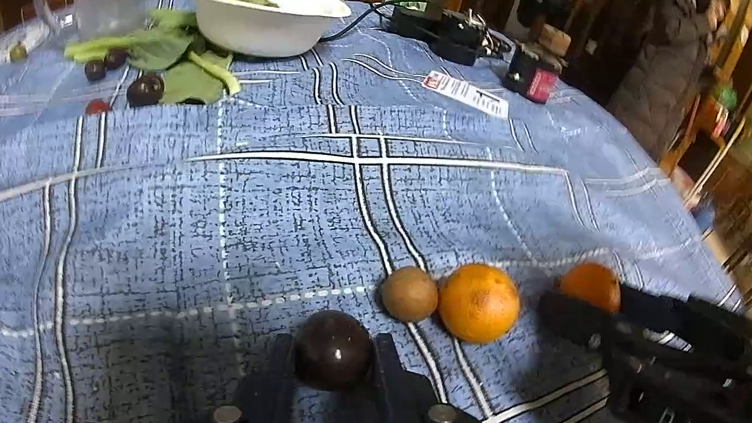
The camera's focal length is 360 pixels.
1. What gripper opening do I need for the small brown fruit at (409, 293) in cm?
My estimate is 2.2 centimetres.
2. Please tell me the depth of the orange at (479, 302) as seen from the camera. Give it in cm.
It's roughly 12.6 centimetres from the lens.
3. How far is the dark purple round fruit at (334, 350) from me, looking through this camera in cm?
I'd say 11.0 centimetres.
